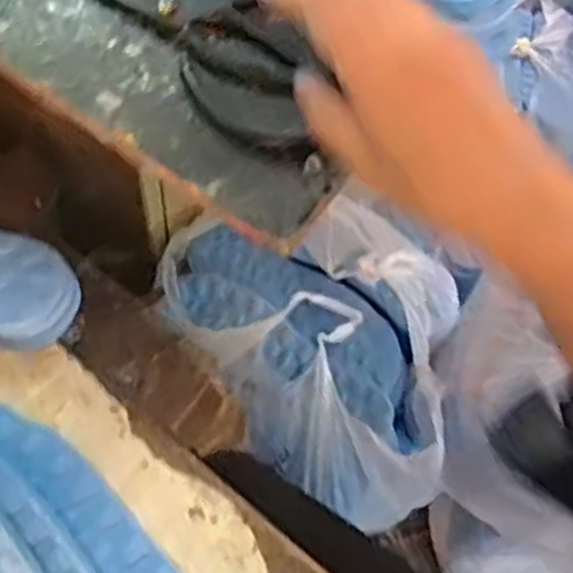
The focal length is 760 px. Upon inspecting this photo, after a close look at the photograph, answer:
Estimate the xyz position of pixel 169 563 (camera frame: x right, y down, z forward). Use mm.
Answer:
(-65, 151, 463)

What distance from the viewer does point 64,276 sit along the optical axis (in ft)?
1.70

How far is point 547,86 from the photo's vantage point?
3.774 feet

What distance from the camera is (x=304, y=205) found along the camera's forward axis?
0.37 meters

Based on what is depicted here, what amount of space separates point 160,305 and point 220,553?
0.31 m

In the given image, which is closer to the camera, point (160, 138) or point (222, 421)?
point (160, 138)

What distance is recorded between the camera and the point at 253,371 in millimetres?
743

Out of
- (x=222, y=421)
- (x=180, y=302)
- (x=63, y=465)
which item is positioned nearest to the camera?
(x=63, y=465)

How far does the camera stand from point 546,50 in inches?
45.86

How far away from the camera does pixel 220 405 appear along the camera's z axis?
52.9cm

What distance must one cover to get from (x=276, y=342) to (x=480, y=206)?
0.49 metres

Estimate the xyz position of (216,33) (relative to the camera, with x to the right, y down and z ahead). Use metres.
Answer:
(-0.039, -0.139, 0.402)

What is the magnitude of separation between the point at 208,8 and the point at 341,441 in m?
0.44

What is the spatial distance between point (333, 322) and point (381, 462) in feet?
0.46

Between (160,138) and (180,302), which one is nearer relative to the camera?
(160,138)

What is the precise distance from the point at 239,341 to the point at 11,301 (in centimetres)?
28.1

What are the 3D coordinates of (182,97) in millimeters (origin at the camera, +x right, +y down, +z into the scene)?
(-55, -100, 392)

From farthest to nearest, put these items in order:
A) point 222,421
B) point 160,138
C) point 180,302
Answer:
point 180,302, point 222,421, point 160,138

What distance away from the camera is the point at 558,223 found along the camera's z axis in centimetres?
28.5

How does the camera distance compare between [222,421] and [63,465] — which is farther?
[222,421]

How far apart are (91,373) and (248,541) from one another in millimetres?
142

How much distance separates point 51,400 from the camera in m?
0.50

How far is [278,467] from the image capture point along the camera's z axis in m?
0.74
